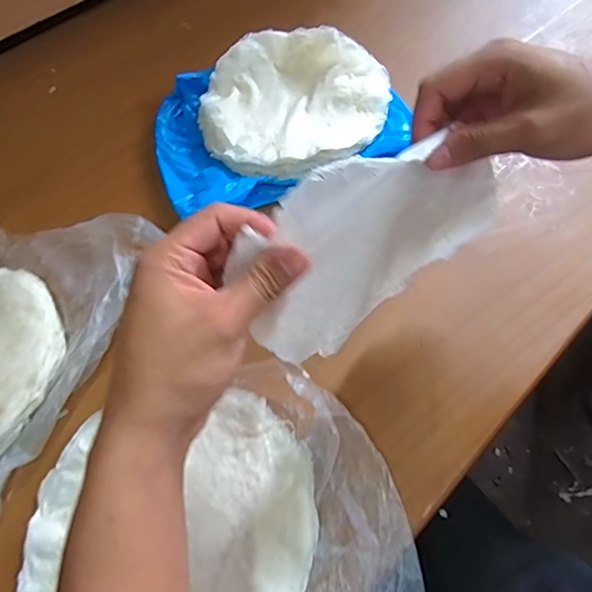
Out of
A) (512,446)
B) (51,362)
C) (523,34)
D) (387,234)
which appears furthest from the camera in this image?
(512,446)

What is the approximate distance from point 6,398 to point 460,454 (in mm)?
367

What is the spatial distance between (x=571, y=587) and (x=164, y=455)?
448mm

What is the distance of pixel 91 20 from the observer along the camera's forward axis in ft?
2.42

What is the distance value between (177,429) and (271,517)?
0.16 meters

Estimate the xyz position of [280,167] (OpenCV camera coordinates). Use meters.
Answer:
(-0.016, -0.138, 0.525)

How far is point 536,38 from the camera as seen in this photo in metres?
0.60

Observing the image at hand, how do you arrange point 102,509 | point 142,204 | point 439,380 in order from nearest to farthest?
point 102,509 → point 439,380 → point 142,204

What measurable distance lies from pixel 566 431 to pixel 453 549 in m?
0.73

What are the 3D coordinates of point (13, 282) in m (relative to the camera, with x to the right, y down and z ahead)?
(-0.262, -0.015, 0.499)

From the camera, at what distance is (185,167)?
21.93 inches

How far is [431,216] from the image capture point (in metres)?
0.35

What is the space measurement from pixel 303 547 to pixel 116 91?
572 millimetres

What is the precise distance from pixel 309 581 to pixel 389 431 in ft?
0.38

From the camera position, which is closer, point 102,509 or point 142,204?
point 102,509

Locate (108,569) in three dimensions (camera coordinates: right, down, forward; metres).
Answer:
(-0.080, 0.117, 0.242)

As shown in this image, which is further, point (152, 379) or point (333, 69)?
point (333, 69)

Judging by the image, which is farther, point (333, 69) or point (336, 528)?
point (333, 69)

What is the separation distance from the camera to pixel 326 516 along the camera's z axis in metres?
0.38

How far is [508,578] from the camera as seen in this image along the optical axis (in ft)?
1.60

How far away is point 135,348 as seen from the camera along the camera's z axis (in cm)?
26.0

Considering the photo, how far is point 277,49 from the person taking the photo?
582 millimetres

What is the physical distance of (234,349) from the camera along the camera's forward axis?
0.875 feet
